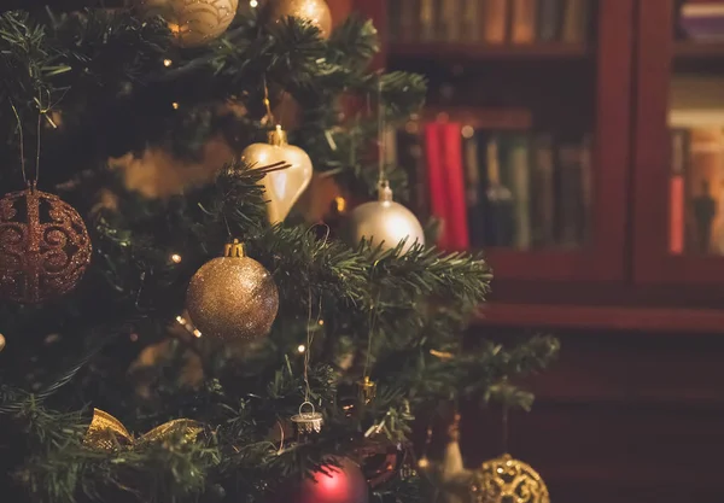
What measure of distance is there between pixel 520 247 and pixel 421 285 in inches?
28.9

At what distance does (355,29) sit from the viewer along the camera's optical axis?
38.9 inches

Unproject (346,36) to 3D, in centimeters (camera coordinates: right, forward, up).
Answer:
(-2, 99, 23)

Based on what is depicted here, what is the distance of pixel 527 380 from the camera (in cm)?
149

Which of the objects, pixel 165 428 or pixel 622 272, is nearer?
pixel 165 428

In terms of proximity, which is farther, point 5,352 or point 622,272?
point 622,272

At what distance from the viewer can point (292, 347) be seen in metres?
1.06

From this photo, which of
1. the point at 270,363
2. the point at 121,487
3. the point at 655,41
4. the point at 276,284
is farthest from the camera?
the point at 655,41

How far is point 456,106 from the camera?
160 centimetres

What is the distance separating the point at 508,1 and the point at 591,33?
148 millimetres

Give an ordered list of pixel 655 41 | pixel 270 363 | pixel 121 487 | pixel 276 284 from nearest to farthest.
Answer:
pixel 121 487 < pixel 276 284 < pixel 270 363 < pixel 655 41

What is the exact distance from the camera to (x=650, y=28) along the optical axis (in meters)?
1.43

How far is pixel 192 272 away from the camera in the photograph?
2.96ft

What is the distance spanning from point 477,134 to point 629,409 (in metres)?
0.51

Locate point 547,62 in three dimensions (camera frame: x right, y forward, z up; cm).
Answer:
(30, 154, 31)

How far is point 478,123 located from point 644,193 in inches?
11.9

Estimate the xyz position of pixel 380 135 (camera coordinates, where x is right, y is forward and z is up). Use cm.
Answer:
(2, 107, 13)

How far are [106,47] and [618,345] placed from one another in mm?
970

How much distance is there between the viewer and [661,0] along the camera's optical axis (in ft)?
4.68

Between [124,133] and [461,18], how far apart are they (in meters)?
0.75

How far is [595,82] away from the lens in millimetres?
1468

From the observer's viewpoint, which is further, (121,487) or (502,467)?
(502,467)

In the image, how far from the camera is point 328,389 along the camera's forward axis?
0.83 meters
